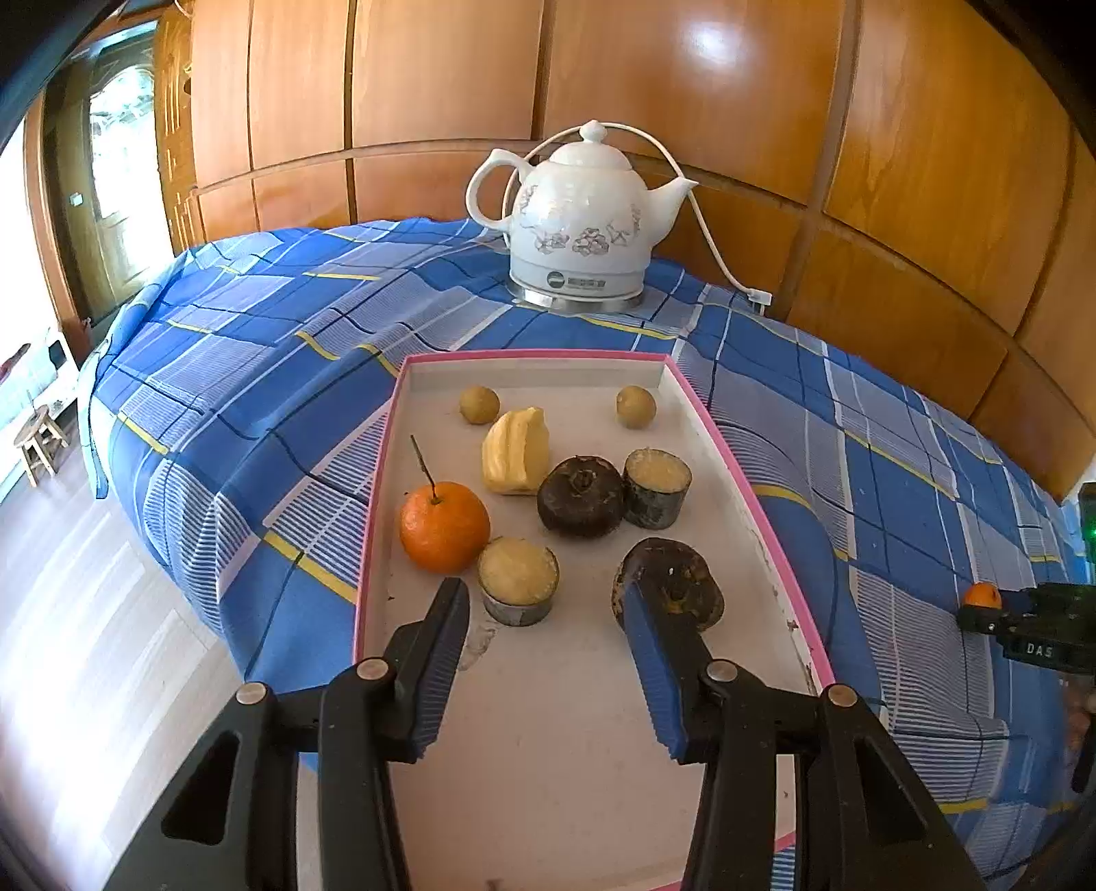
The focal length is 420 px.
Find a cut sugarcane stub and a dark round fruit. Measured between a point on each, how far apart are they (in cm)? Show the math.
Cut sugarcane stub: pixel (656, 478), depth ≈ 20.5 cm
Dark round fruit: pixel (580, 499), depth ≈ 19.7 cm
Offset in the image plane ≈ 4.0 cm
Depth offset = 20.5 − 19.7 = 0.8 cm
Straight-line distance = √(offset in the image plane² + depth offset²) = √(4.0² + 0.8²) = 4.1 cm
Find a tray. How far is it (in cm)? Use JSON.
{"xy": [546, 780], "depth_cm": 13.1}
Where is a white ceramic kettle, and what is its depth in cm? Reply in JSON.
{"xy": [583, 227], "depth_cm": 33.1}
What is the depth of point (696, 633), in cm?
8.8
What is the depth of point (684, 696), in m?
0.070
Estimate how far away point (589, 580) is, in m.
0.194
